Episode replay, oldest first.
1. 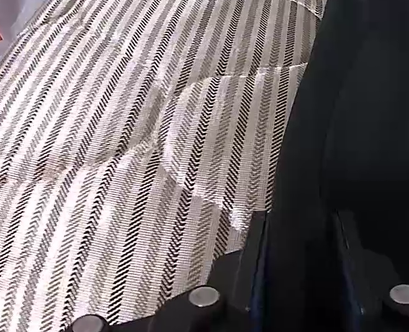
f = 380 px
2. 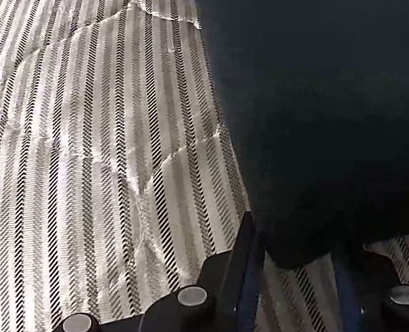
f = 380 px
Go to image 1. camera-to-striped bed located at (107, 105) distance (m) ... 0.170
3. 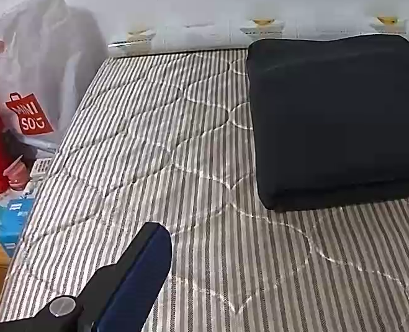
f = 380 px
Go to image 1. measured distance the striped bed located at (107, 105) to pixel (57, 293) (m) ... 0.085
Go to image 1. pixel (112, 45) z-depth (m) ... 0.192
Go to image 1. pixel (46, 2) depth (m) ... 0.215
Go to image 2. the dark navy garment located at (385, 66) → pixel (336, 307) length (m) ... 0.090
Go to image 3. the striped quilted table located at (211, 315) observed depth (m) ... 0.320
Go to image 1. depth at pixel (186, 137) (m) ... 0.162
